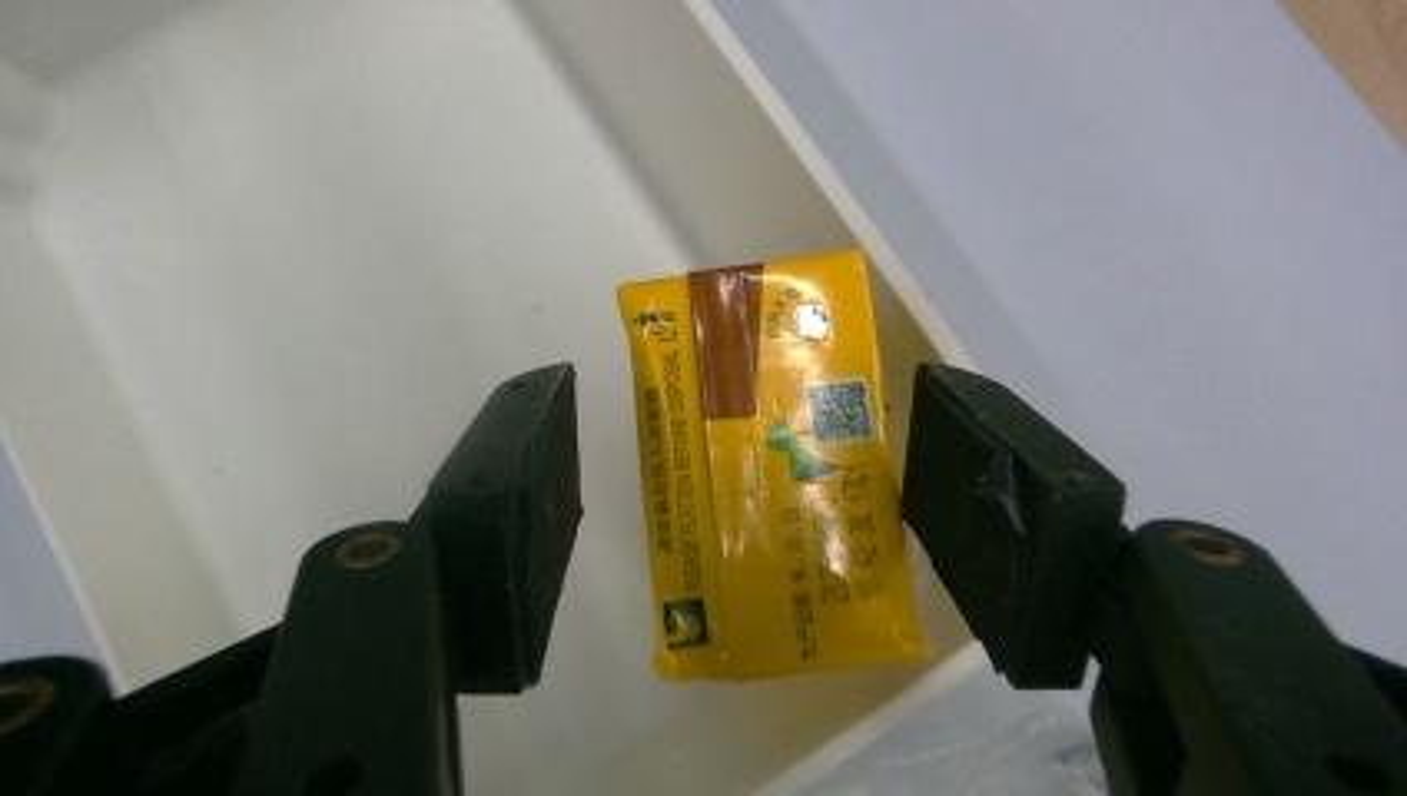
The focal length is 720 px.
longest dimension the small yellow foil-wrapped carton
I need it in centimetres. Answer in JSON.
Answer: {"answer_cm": 6.5}
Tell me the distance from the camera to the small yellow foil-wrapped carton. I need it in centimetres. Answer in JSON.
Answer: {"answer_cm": 11.5}
